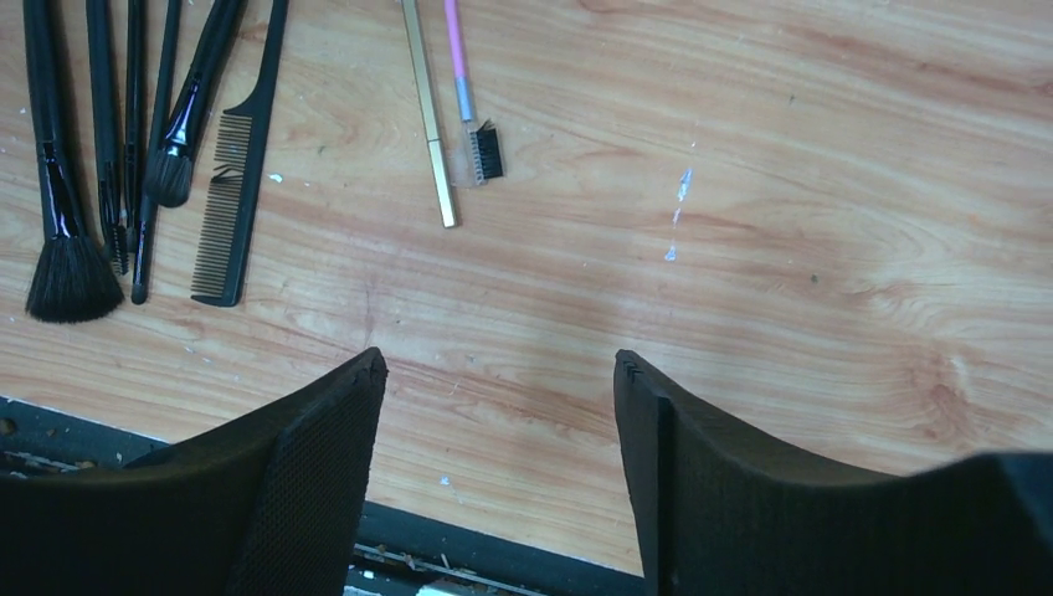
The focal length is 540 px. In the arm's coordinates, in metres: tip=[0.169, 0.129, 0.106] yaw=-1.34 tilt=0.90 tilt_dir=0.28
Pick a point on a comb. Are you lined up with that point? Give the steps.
Comb: at (234, 186)
Going straight down, the gripper lands at: (522, 344)
Offset right in the picture ~ -0.138 m
Offset up in the picture ~ 0.074 m
Picture right, in the arm's axes = (cos(yaw), sin(yaw)) = (cos(-1.34), sin(-1.34)) = (0.229, -0.973)
Picture up, in the arm's axes = (-sin(yaw), cos(yaw)) = (0.973, 0.229)
Move = offset right * picture right + offset up * picture up = -0.138 * (0.229, -0.973) + 0.074 * (0.973, 0.229) = (0.040, 0.151) m
Goal = tip + move = (0.169, 0.129) + (0.040, 0.151) = (0.209, 0.280) m
Length of the move = sqrt(0.040**2 + 0.151**2) = 0.156 m
Lined up (within 0.02 m)? 0.156 >= 0.02, so no
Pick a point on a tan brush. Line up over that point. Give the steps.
Tan brush: at (430, 124)
Going straight down, the gripper lands at: (522, 344)
Offset right in the picture ~ -0.041 m
Offset up in the picture ~ 0.100 m
Picture right, in the arm's axes = (cos(yaw), sin(yaw)) = (cos(-1.34), sin(-1.34)) = (0.229, -0.973)
Picture up, in the arm's axes = (-sin(yaw), cos(yaw)) = (0.973, 0.229)
Move = offset right * picture right + offset up * picture up = -0.041 * (0.229, -0.973) + 0.100 * (0.973, 0.229) = (0.088, 0.063) m
Goal = tip + move = (0.169, 0.129) + (0.088, 0.063) = (0.257, 0.192) m
Length of the move = sqrt(0.088**2 + 0.063**2) = 0.108 m
Lined up already (within 0.02 m)? 0.108 >= 0.02, so no
